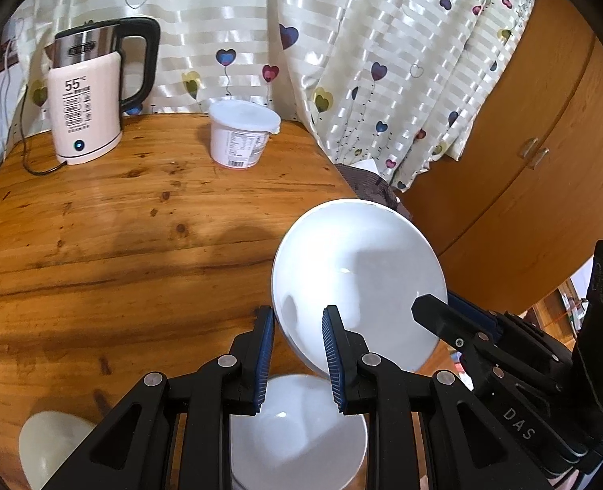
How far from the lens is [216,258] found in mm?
277

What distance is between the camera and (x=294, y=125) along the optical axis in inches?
23.06

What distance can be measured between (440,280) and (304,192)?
12.08 inches

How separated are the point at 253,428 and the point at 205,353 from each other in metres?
0.09

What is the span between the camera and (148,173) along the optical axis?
31.6 centimetres

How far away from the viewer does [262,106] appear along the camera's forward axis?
1.261 feet

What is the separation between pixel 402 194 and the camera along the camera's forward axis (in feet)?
3.35

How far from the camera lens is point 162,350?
19.2 cm

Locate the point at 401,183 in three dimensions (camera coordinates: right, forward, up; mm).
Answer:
(412, 940, 257)

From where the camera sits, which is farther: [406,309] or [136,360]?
[136,360]

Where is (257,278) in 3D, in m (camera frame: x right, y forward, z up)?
(-0.050, 0.282, -0.038)

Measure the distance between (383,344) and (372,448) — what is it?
4.19 inches

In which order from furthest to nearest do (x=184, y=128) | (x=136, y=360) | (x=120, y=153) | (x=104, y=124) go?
(x=184, y=128) → (x=120, y=153) → (x=104, y=124) → (x=136, y=360)

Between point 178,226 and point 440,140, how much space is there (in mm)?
894

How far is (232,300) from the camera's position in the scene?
25.3 cm

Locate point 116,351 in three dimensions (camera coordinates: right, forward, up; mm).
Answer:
(-176, 170, -100)

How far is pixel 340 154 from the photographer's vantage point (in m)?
0.88

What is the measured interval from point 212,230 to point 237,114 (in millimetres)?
188

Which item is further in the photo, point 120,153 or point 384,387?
point 120,153

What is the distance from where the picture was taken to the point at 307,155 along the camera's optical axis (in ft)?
1.65

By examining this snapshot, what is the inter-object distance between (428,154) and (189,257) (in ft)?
2.88

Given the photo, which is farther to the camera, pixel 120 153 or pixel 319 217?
pixel 120 153

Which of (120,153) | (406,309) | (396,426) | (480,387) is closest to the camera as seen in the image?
(396,426)
